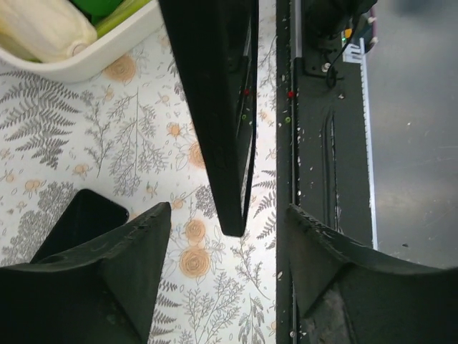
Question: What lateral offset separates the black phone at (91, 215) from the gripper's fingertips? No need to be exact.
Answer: left by 17 cm

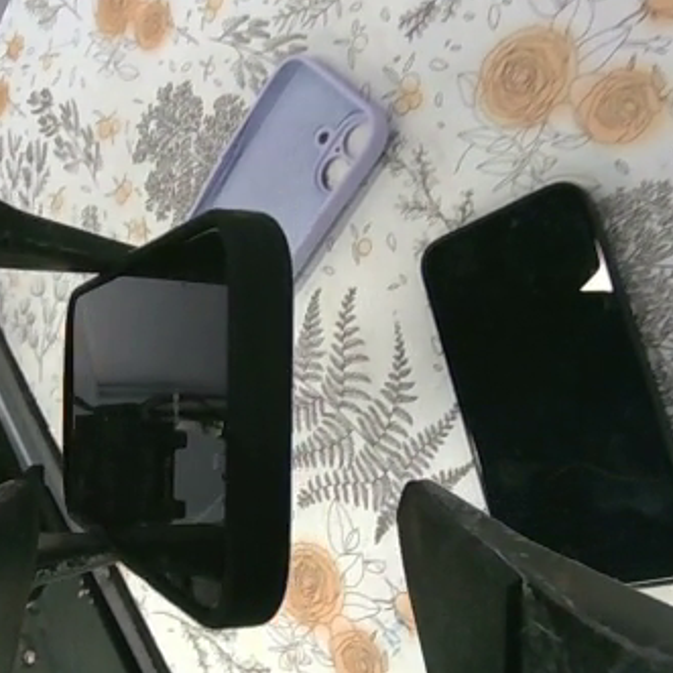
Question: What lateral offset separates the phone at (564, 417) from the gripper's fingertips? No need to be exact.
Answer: right by 13 cm

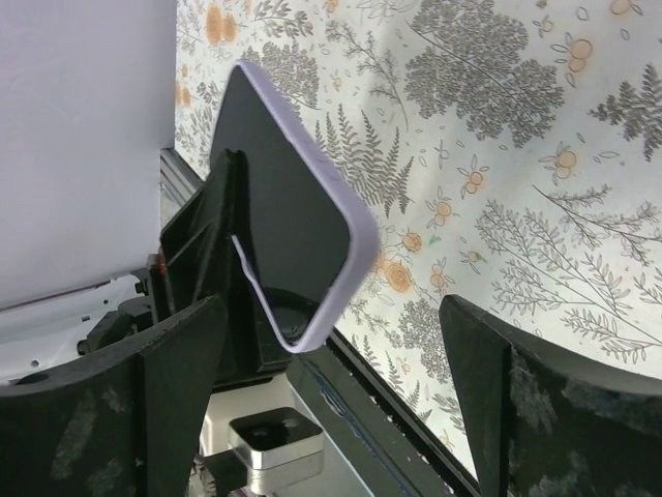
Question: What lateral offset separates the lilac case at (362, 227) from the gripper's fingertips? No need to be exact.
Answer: right by 1 cm

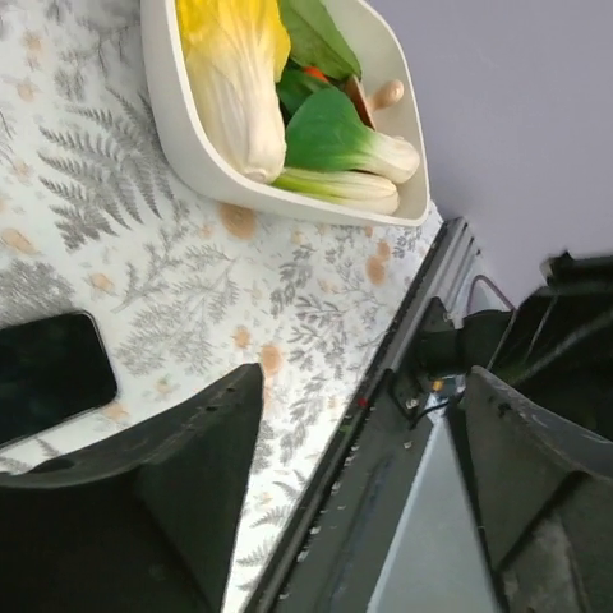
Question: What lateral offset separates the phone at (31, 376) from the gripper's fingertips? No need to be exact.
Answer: left by 21 cm

